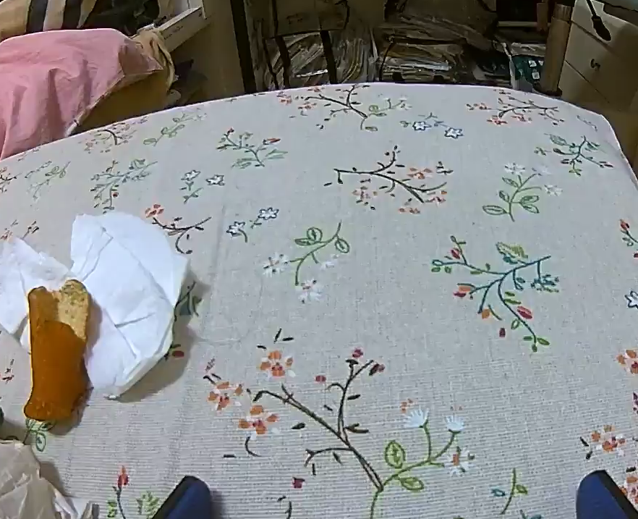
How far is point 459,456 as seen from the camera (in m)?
0.104

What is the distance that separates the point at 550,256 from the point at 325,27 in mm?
1348

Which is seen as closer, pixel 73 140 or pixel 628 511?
pixel 628 511

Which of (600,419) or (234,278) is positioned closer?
(600,419)

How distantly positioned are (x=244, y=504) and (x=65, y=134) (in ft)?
1.606

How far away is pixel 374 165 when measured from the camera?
0.207 m

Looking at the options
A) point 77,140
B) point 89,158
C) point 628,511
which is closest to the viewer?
point 628,511

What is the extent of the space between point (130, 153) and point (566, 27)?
612 millimetres

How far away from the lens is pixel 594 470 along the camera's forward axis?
0.083m

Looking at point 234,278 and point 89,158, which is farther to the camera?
point 89,158

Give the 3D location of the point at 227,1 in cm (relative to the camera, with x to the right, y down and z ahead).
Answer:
(-26.1, -68.3, 101.2)

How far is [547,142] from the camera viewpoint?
21.2 cm

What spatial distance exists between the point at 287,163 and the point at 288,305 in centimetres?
9.2

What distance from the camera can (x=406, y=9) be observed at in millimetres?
1217

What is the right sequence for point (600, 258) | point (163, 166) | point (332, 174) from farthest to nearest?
point (163, 166) > point (332, 174) > point (600, 258)

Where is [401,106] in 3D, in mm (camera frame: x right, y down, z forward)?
(45, -92, 249)

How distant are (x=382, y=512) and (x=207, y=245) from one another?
0.412ft

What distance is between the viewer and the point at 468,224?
170 mm

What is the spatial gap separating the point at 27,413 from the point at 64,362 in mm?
23

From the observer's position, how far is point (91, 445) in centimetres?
12.2

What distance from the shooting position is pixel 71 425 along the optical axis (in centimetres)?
12.9

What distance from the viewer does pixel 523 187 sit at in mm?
184

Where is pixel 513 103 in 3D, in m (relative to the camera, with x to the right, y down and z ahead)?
(0.113, -0.101, 0.245)
